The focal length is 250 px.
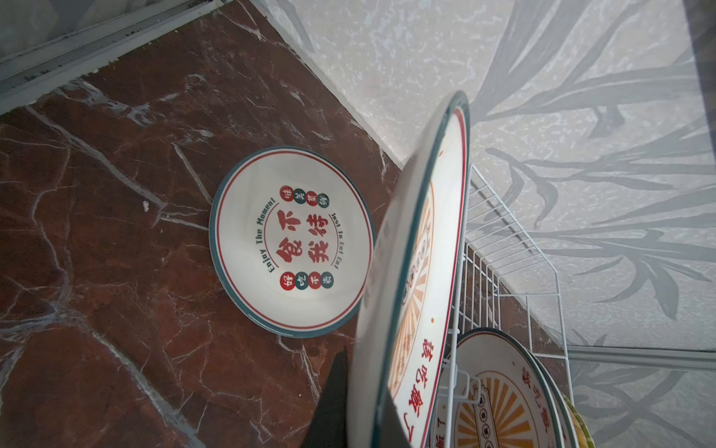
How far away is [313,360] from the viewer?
0.275 metres

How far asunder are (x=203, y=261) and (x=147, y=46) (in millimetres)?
211

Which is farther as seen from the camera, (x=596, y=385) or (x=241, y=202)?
(x=596, y=385)

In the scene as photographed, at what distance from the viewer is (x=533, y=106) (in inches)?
14.35

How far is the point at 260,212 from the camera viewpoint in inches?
10.41

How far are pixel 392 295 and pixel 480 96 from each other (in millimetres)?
409

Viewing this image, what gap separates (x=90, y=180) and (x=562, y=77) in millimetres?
521

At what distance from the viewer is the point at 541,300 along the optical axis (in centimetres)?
69.1

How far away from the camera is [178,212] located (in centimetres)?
23.0

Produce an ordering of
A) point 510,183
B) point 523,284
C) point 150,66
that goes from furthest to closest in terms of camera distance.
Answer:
point 523,284, point 510,183, point 150,66

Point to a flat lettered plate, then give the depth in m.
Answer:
(289,240), 0.282 m

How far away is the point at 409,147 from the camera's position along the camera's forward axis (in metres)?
0.481

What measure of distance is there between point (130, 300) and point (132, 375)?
51mm

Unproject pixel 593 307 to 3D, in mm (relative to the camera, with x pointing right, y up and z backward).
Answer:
(607, -202, -644)

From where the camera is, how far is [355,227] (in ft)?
1.117

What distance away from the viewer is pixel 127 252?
7.94 inches

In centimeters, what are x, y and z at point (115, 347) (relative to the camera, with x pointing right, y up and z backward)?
(-17.8, -8.5, -18.4)

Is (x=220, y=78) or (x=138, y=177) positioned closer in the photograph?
(x=138, y=177)
